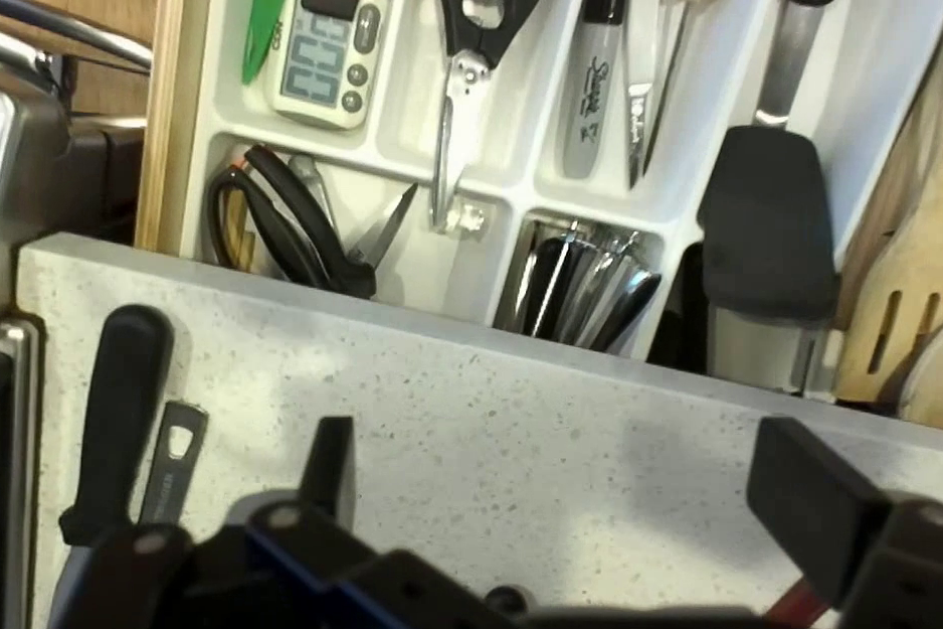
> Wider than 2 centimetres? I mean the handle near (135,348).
Yes.
